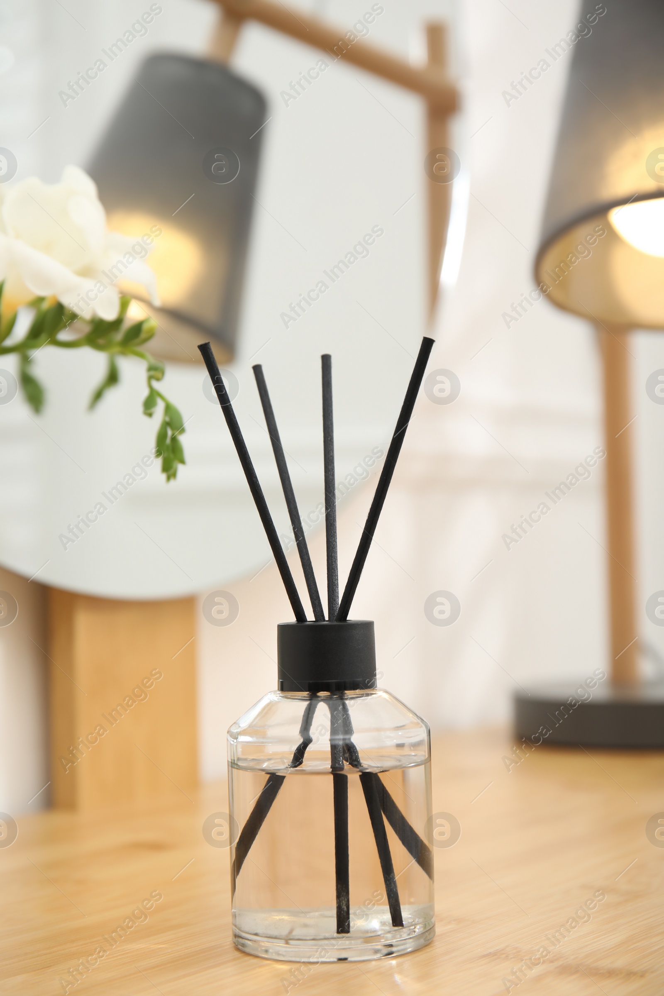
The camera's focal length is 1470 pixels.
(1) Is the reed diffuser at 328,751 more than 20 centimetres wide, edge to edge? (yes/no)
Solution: No.
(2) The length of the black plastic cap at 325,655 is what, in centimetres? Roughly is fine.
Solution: Maybe 3 centimetres.
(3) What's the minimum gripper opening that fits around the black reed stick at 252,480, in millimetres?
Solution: That'd be about 3 millimetres.
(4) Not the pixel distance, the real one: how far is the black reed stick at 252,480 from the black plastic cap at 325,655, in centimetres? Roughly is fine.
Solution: I get 6 centimetres.
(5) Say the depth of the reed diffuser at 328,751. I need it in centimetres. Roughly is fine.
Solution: The depth is 47 centimetres.
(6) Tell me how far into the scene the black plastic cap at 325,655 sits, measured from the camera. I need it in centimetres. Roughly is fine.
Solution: It's about 47 centimetres away.
